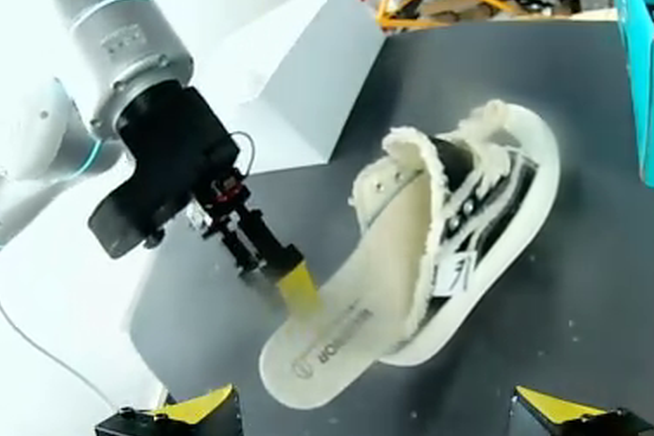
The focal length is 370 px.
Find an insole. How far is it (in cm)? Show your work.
Location: (327, 348)
Opposite edges: (335, 273), (403, 333)
Size in pixels = √((403 - 335)² + (333 - 273)²) = 91 px
Physical size ≈ 6.8 cm
Distance = focal length · physical size / size in pixels = 370 · 6.8 / 91 = 27.6 cm
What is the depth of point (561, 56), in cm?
35.4
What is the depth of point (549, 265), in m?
0.279
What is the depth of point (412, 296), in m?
0.279
